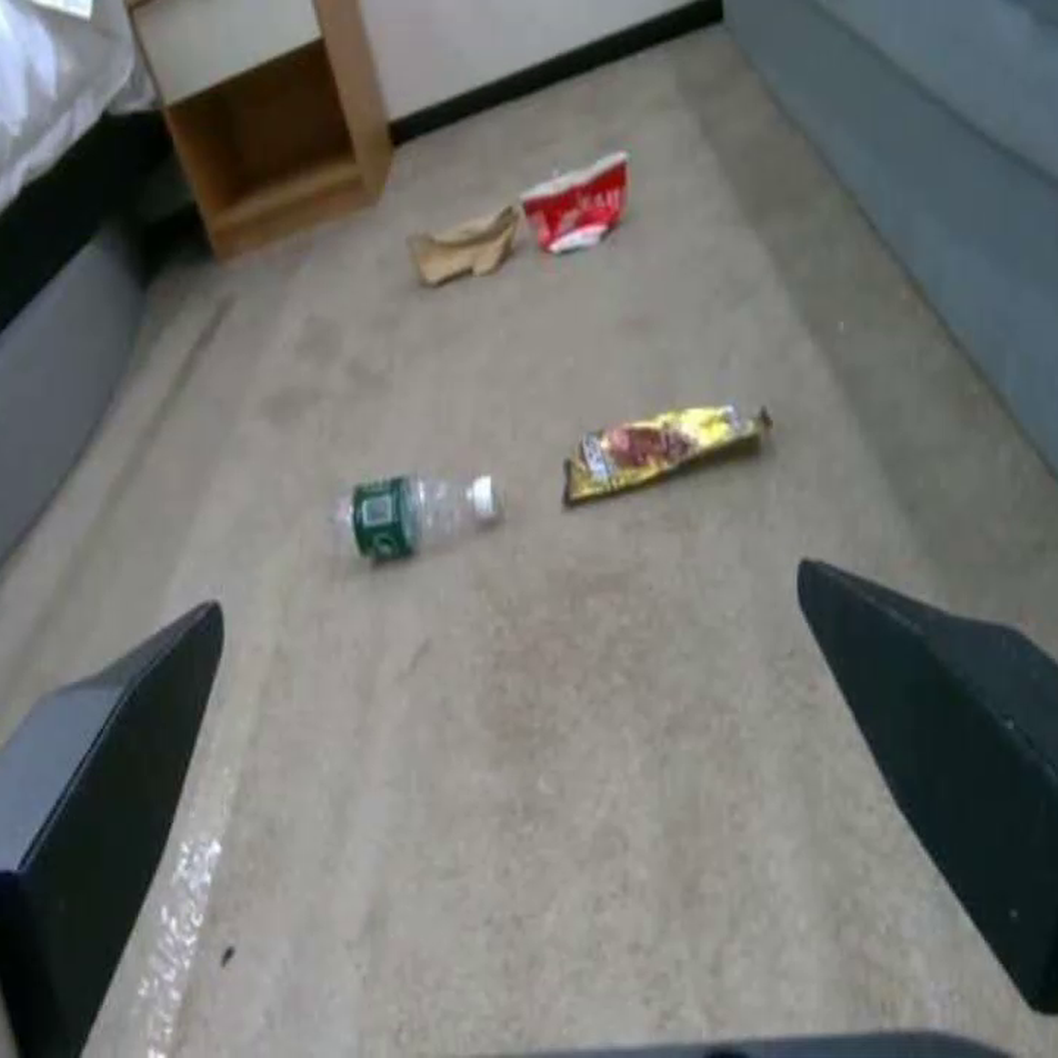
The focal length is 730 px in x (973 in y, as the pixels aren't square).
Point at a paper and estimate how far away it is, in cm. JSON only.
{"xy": [468, 244], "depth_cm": 119.7}
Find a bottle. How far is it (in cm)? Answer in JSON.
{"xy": [419, 516], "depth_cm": 76.4}
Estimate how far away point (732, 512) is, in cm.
66.8
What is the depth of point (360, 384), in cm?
107.1
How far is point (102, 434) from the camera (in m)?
1.27
